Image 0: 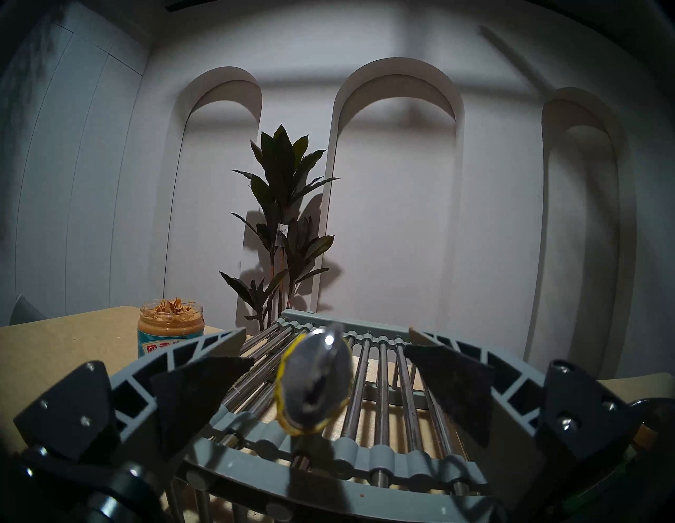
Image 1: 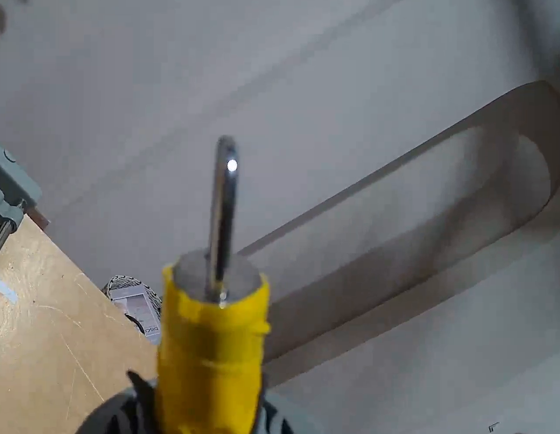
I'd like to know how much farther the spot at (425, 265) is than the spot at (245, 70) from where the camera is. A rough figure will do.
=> The spot at (425, 265) is farther by 0.6 metres.
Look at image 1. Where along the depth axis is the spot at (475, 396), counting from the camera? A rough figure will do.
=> Roughly 2.4 metres.
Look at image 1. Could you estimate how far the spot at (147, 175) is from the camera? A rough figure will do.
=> 1.5 metres, roughly.
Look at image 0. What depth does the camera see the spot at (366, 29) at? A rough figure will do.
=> Approximately 1.5 metres.
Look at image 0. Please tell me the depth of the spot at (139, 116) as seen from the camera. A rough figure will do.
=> It's roughly 1.8 metres from the lens.
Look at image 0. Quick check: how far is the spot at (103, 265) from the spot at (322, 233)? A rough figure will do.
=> Estimated: 1.8 metres.
